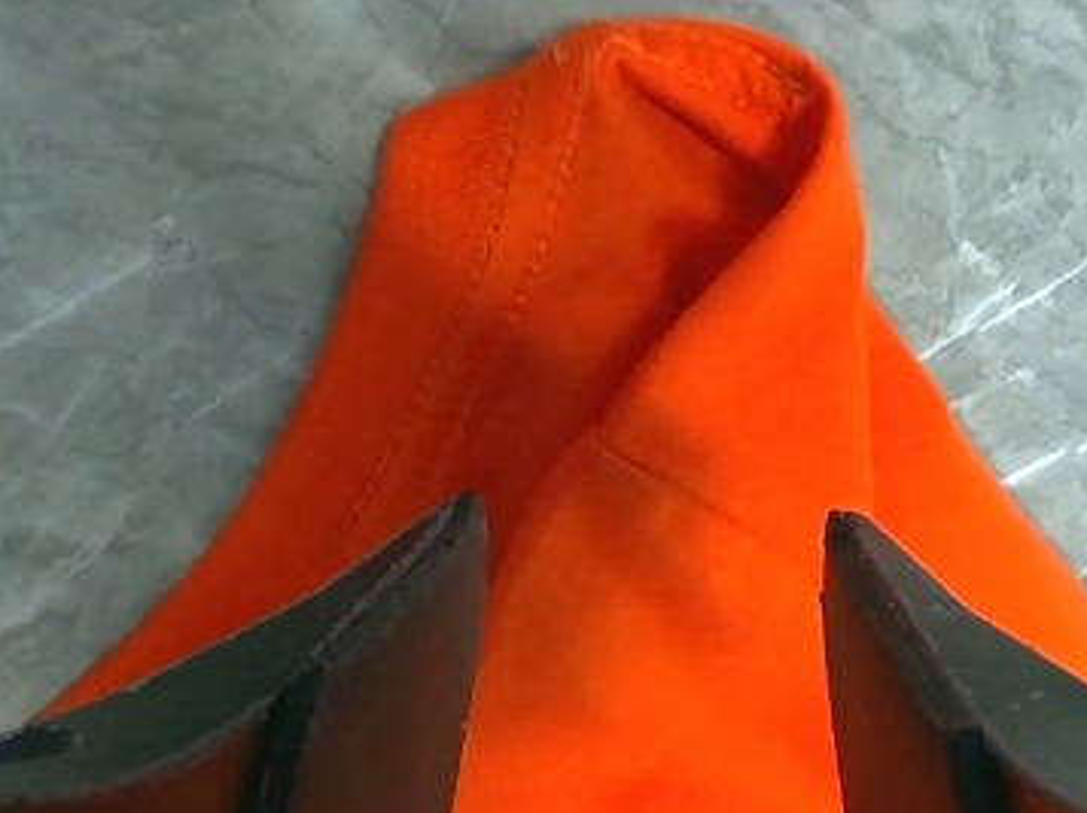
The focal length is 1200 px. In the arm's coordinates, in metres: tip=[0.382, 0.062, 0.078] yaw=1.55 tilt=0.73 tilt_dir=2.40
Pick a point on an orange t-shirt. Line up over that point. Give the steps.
Orange t-shirt: at (613, 324)
Where the gripper would land: (493, 397)
Gap right in the image ≈ 0.020 m
Gap up in the image ≈ 0.011 m
Image right, in the arm's axes = (cos(yaw), sin(yaw)) = (cos(1.55), sin(1.55)) = (0.021, 1.000)
Image up, in the arm's axes = (-sin(yaw), cos(yaw)) = (-1.000, 0.021)
Move = gap right * image right + gap up * image up = 0.020 * (0.021, 1.000) + 0.011 * (-1.000, 0.021) = (-0.011, 0.020) m
New position = tip + move = (0.382, 0.062) + (-0.011, 0.020) = (0.371, 0.082) m
Length of the move = sqrt((-0.011)^2 + 0.020^2) = 0.023 m
Lined up already (within 0.02 m)? 0.023 >= 0.02, so no
